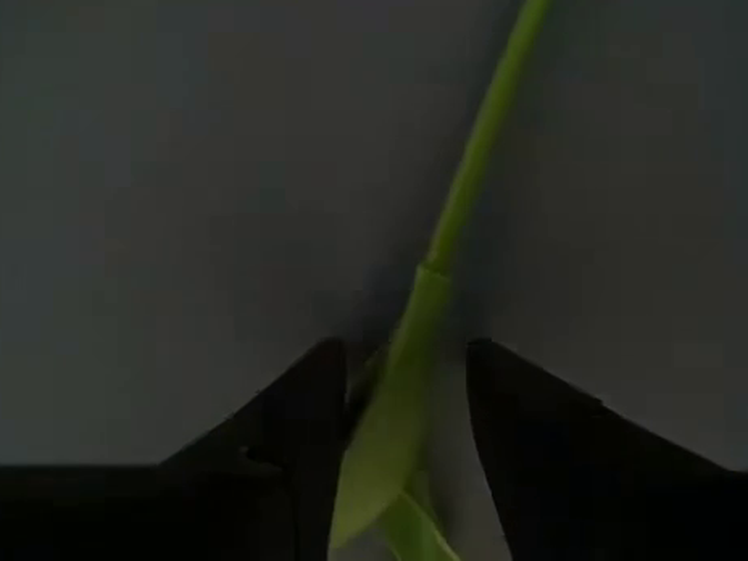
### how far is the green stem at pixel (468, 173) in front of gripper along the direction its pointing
1.1 cm

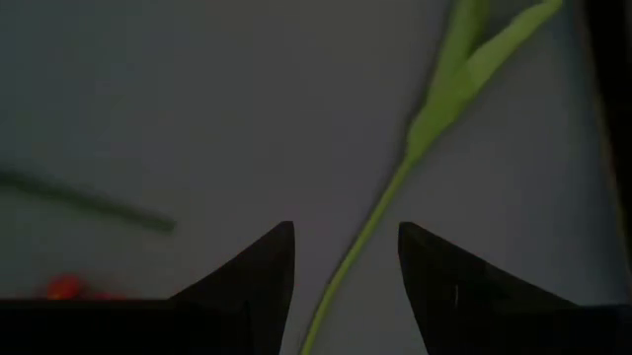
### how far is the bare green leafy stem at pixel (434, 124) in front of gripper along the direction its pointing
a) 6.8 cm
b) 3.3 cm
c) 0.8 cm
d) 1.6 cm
a)

